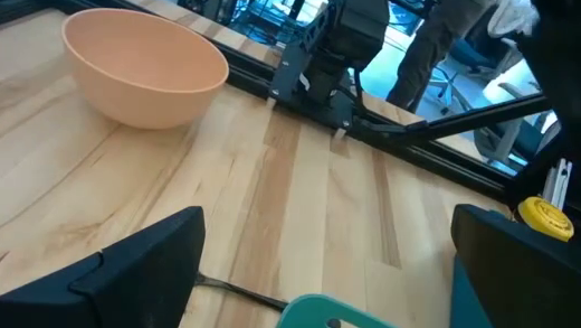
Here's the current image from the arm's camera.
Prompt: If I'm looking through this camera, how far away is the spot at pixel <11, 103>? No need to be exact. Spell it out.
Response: thirty-three centimetres

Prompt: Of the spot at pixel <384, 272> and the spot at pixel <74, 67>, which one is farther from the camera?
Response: the spot at pixel <384, 272>

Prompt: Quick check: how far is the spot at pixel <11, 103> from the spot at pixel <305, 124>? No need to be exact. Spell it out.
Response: thirty-two centimetres

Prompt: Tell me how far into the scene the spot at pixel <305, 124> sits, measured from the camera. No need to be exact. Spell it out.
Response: fifty-one centimetres

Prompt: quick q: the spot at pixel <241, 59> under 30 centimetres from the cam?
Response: no

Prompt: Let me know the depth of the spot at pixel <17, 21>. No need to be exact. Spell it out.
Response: forty-two centimetres

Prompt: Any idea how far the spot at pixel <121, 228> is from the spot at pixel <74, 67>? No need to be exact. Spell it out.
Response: fourteen centimetres

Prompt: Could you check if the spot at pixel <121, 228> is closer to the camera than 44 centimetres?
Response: yes

